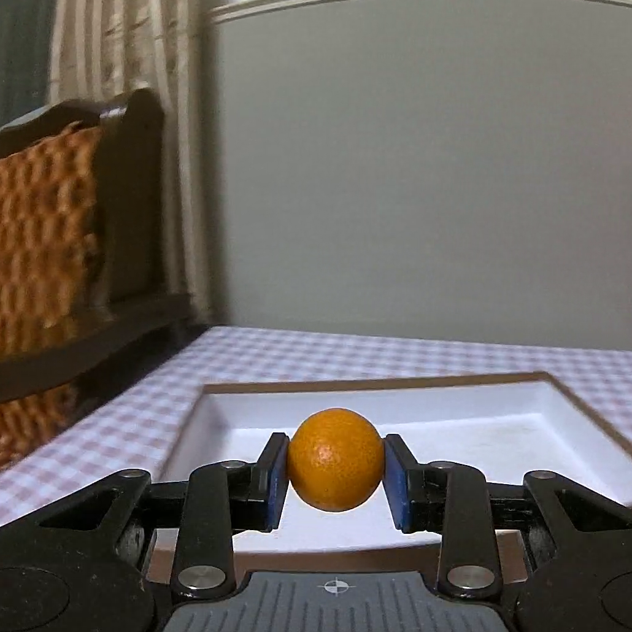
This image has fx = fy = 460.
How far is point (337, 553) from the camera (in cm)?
20.9
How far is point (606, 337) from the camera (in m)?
0.62
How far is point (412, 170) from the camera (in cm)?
64.1
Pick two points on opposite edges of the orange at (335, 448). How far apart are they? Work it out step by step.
Actual size ≈ 3.3 cm
Endpoints: (335, 408), (335, 511)
Size in pixels = 511 − 408 = 103 px
